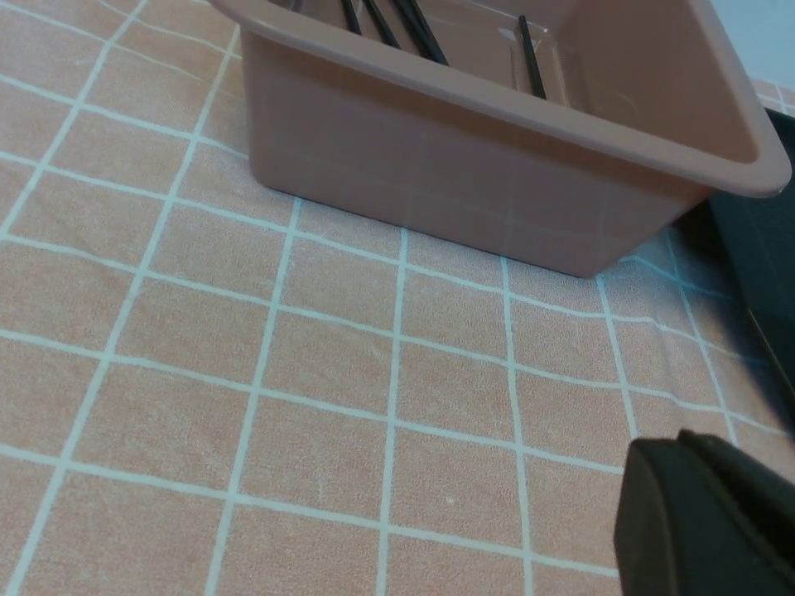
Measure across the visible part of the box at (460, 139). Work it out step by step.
True size ≈ 20.4 cm
Endpoints: (248, 139), (778, 139)
Size in the image = 778 - 248 = 530 px
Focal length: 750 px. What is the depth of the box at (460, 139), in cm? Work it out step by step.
Depth = focal length * true size / size in the image = 750 * 20.4 / 530 = 28.9 cm
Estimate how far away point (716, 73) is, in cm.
32.2
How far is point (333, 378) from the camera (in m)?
0.26
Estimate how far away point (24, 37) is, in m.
0.32
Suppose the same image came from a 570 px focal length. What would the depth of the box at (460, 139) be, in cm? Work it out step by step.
Depth = focal length * true size / size in the image = 570 * 20.4 / 530 = 21.9 cm
